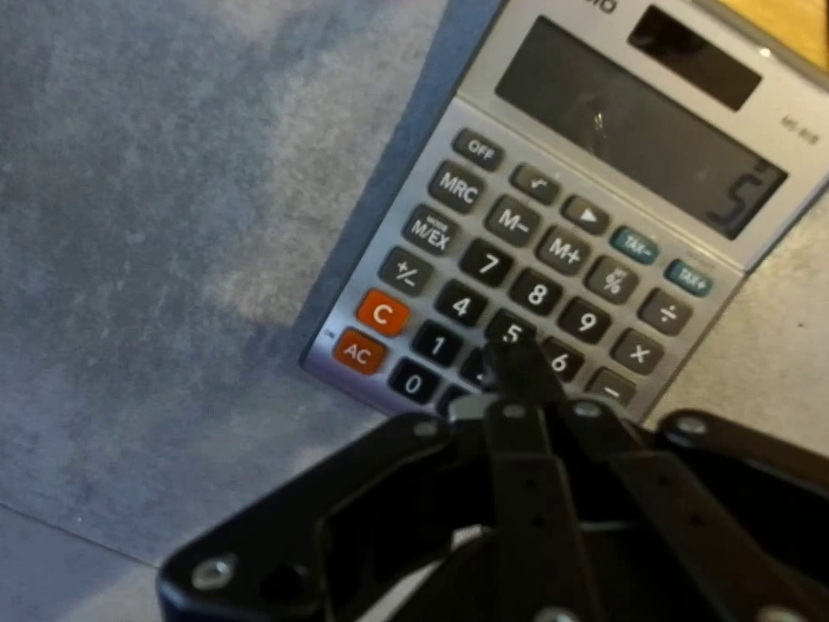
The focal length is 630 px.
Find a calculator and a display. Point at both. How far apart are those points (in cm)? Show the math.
Calculator: pixel (642, 139), depth ≈ 17.8 cm
Display: pixel (565, 85), depth ≈ 17.5 cm
Gap across the image ≈ 2.7 cm
Depth gap = 17.8 - 17.5 = 0.3 cm
Distance = √(gap across the image² + depth gap²) = √(2.7² + 0.3²) = 2.7 cm
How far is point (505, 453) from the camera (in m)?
0.107
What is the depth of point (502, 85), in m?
0.175
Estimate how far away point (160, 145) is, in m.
0.192
